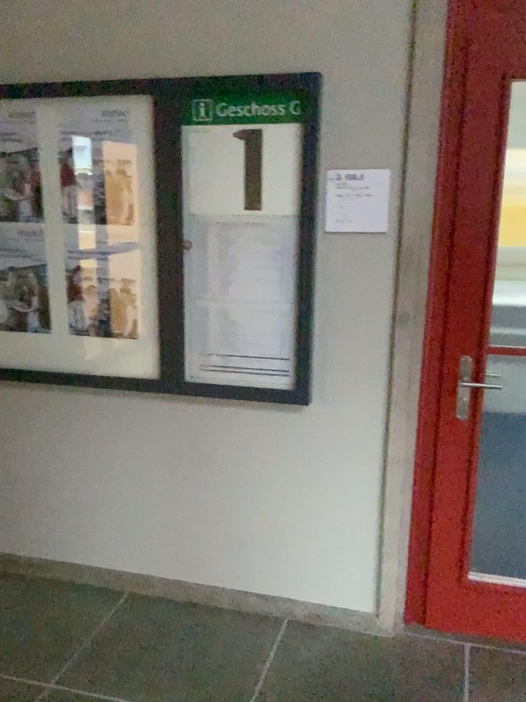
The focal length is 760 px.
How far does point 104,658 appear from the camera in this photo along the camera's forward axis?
2654mm

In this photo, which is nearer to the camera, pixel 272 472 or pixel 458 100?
pixel 458 100

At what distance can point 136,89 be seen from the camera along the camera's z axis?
2740 millimetres

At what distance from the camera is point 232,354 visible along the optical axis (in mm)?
2853

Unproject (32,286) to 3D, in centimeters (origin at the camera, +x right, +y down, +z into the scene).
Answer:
(-91, -26, 301)

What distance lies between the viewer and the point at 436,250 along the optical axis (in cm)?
263

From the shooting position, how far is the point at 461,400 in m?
2.72

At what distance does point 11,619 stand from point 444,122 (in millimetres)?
2399

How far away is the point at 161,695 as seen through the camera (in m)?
2.47

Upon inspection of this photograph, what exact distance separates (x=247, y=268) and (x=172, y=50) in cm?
80

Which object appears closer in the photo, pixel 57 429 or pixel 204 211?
pixel 204 211

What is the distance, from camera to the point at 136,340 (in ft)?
9.65

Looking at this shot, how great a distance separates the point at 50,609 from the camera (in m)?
2.97

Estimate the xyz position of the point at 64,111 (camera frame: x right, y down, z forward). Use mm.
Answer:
(-731, -882, 2821)

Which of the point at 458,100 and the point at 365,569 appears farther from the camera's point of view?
the point at 365,569

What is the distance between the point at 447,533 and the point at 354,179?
132 centimetres

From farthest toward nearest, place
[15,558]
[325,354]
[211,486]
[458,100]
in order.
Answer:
1. [15,558]
2. [211,486]
3. [325,354]
4. [458,100]

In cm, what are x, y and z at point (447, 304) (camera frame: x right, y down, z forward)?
(64, -16, 266)

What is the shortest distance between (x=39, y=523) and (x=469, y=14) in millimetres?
2541

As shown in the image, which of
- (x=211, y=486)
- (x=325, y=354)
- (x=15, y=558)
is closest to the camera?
(x=325, y=354)

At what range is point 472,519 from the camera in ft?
9.25

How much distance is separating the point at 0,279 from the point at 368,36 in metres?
1.66

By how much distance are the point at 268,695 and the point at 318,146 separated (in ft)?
6.06
